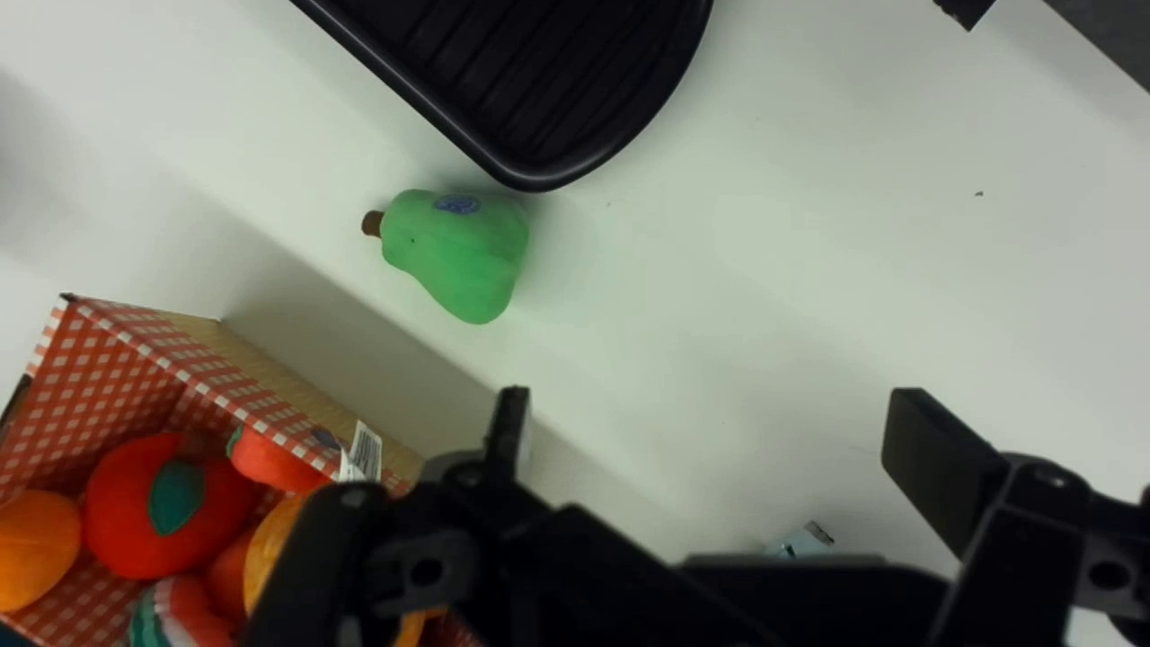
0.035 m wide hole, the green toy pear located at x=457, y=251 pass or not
no

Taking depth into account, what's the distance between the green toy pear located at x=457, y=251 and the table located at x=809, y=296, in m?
0.199 m

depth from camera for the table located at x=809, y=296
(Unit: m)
0.376 m

